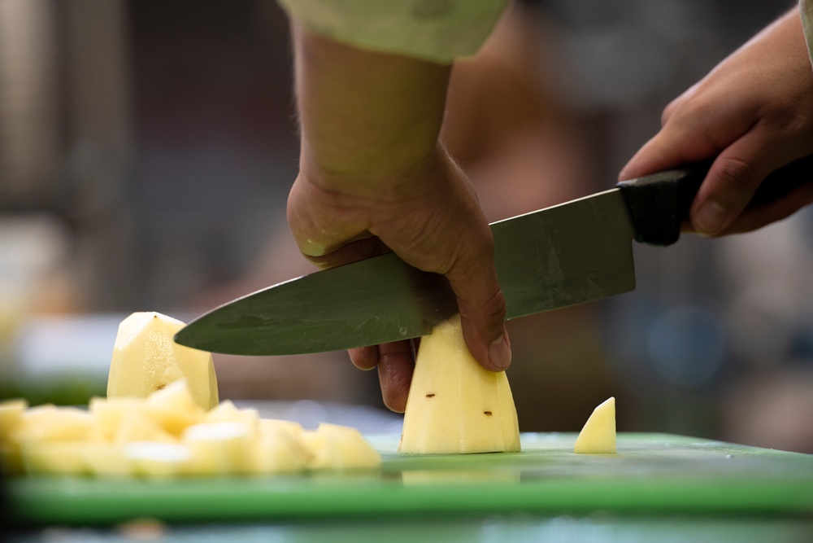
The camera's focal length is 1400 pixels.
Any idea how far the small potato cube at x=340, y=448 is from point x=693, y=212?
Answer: approx. 11.3in
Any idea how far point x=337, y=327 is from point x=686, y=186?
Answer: approx. 8.3in
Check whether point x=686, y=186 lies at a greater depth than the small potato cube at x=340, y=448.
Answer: yes
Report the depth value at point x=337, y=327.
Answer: approx. 26.1in
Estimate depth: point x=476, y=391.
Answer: approx. 26.1in
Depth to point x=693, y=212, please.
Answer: approx. 29.4in
